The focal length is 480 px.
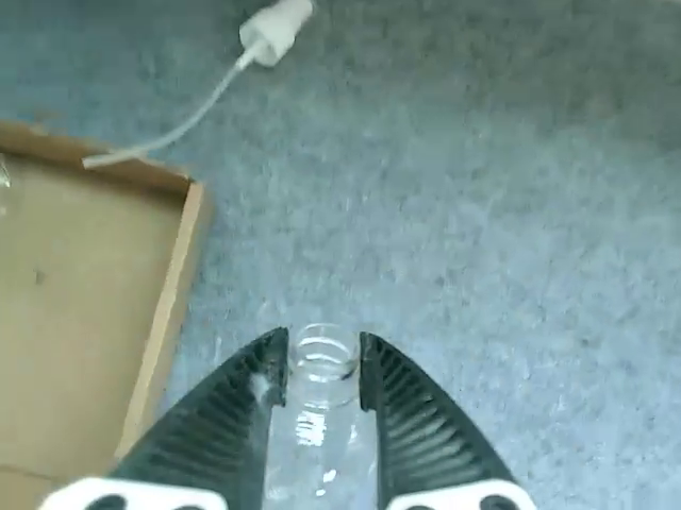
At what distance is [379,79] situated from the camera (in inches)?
10.26

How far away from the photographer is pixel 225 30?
0.833 ft

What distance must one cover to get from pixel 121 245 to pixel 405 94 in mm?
166

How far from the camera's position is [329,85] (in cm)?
25.7

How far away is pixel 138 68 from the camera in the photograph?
0.25 m

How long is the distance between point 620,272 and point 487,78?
0.13 metres

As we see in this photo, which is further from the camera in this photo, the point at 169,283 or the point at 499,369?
the point at 499,369

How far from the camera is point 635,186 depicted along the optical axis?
0.892ft

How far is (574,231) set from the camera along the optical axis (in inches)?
10.38

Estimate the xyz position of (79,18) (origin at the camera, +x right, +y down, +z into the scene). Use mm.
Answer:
(-140, -122, 246)

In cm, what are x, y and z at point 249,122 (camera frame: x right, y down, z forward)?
(-5.4, -6.9, 24.9)

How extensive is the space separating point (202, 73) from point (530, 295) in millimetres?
208

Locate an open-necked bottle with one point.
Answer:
(318, 436)

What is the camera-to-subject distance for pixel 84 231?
0.23 metres

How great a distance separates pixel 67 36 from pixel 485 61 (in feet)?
0.72

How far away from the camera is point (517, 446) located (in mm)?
247

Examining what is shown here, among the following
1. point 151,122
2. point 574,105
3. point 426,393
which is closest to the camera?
point 426,393

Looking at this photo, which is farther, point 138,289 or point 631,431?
point 631,431
